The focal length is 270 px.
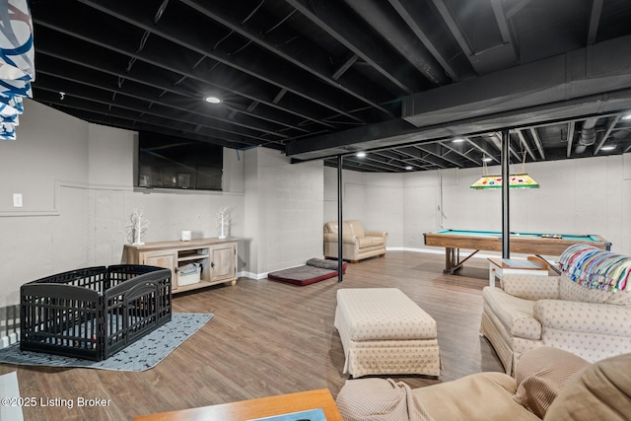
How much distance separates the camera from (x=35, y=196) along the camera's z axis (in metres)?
3.04

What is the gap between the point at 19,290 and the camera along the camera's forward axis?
290 centimetres

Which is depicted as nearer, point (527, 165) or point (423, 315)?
point (423, 315)

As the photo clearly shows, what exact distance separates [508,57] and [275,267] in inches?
192

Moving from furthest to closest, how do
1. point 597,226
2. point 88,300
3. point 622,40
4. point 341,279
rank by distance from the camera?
point 597,226 → point 341,279 → point 88,300 → point 622,40

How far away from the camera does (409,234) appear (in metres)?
9.05

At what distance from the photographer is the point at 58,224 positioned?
10.9 feet

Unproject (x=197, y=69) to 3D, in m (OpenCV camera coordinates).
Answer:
(-1.12, -1.34, 2.59)

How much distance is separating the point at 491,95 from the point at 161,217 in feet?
15.9

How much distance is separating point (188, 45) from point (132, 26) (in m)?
0.55

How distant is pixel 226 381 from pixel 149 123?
3.70 metres

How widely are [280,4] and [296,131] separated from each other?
273 centimetres

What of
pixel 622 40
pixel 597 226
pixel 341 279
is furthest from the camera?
pixel 597 226

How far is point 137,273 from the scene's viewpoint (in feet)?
11.4

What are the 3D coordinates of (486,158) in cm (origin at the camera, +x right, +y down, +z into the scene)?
(418, -128, 664)

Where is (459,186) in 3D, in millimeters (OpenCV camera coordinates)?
(4339, -711, 8164)

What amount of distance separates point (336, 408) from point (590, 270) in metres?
2.41

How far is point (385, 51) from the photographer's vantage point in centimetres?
250

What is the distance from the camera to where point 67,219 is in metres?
3.44

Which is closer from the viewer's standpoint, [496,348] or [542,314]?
[542,314]

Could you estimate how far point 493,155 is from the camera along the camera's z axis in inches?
247

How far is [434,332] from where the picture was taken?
221cm
